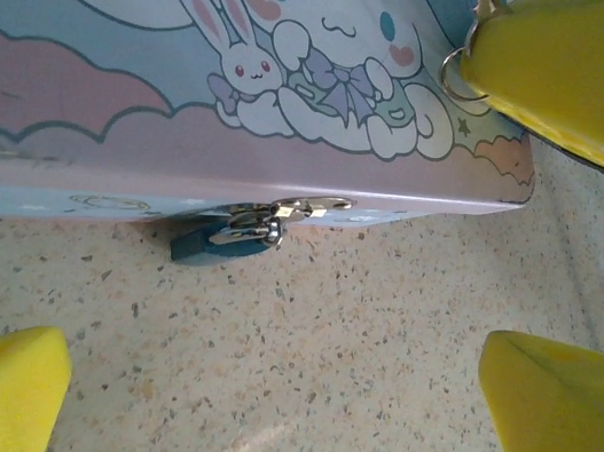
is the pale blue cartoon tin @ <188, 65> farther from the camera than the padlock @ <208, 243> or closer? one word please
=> closer
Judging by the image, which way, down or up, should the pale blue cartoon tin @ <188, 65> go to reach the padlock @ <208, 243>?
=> down
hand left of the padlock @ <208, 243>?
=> no
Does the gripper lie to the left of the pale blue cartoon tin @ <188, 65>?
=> no
